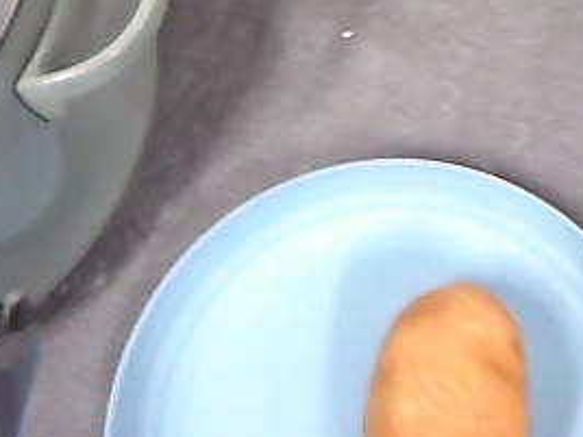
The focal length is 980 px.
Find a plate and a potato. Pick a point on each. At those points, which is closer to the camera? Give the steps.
Plate: at (233, 414), depth ≈ 36.4 cm
Potato: at (447, 398), depth ≈ 31.1 cm
Depths: 31.1 < 36.4
Closer: potato
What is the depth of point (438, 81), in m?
0.42
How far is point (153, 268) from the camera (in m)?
0.40
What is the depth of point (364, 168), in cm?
38.1
